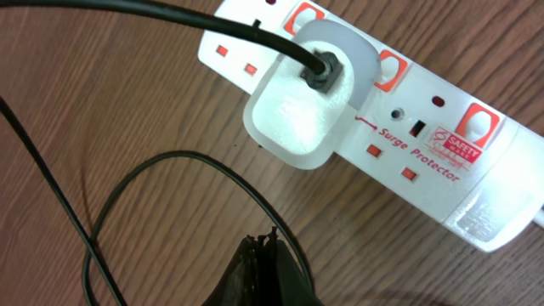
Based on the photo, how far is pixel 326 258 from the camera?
0.631 feet

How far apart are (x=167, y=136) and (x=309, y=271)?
0.481 feet

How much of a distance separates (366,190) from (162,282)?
0.591 ft

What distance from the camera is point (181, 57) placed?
20.5 centimetres

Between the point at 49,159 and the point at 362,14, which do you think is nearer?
the point at 362,14

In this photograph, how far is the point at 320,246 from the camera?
19.3 cm

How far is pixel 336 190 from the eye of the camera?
0.186 meters

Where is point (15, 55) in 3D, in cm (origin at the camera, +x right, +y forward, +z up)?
(-22.7, 24.5, 8.6)

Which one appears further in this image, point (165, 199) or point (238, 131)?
point (165, 199)

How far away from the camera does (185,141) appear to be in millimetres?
210

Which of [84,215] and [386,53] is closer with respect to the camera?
[386,53]

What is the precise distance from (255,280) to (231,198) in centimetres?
14.1

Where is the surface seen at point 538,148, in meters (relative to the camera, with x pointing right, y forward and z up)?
(0.134, 0.136, 0.002)

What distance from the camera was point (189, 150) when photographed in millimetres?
210

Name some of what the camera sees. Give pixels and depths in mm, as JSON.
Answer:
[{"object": "white socket", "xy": [425, 153], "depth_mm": 147}]

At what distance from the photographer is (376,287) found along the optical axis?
0.186 m

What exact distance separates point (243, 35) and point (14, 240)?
0.326m

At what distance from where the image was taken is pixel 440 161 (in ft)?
0.477
